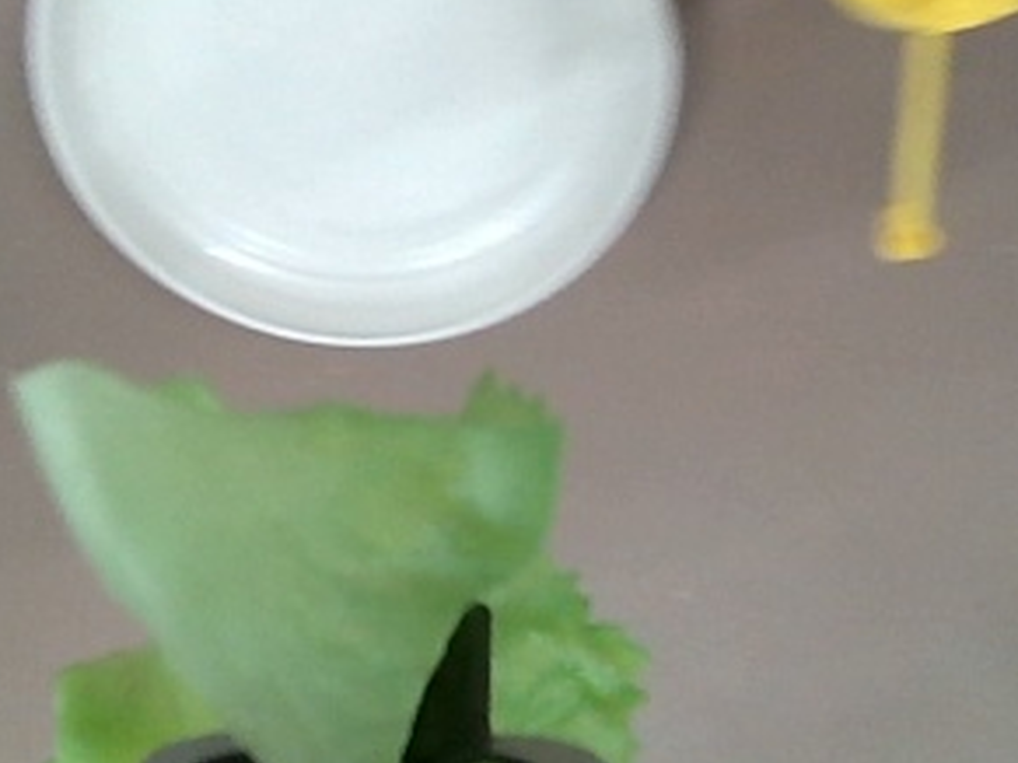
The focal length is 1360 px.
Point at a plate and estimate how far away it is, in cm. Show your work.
Position in the image: (355, 22)
Edge pixels: (29, 52), (676, 52)
Span in the image = 676 - 29 = 647 px
Physical span ≈ 20.3 cm
Distance from the camera = focal length × physical span / span in the image = 1360 × 20.3 / 647 = 42.7 cm
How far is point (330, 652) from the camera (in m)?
0.132
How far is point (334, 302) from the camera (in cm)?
47.7
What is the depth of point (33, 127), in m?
0.460
